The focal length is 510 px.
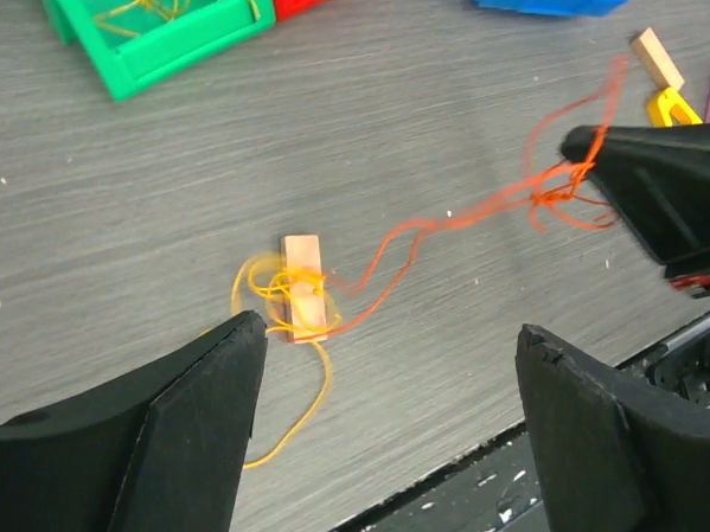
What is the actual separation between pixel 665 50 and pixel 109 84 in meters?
0.575

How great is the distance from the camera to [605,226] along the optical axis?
0.492 m

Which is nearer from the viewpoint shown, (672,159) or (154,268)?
(672,159)

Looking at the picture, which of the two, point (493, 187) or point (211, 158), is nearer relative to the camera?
point (211, 158)

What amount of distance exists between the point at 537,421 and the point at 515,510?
0.355m

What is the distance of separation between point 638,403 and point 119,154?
1.120 feet

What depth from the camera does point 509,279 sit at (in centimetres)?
44.3

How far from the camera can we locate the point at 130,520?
0.077 metres

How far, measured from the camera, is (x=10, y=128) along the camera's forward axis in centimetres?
32.2

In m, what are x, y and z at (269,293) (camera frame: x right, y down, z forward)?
(-0.059, 0.019, 0.366)

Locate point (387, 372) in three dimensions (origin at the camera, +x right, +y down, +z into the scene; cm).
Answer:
(2.5, 8.2, 39.3)

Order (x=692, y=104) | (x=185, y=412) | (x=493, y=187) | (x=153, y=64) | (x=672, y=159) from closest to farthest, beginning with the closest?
(x=185, y=412)
(x=672, y=159)
(x=153, y=64)
(x=493, y=187)
(x=692, y=104)

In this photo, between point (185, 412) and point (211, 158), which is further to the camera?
point (211, 158)

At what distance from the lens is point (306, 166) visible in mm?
386

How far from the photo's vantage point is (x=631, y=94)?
526 millimetres

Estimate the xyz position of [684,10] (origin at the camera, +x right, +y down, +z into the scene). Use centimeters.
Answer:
(39.4, -30.7, 57.6)

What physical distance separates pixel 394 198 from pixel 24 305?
256mm

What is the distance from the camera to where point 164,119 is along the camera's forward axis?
0.354 m

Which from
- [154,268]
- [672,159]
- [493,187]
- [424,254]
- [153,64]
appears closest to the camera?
[672,159]

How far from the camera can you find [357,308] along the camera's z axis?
15.33 inches

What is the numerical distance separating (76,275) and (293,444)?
7.00 inches

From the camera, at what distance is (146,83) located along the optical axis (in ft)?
1.058

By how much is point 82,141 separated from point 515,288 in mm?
345
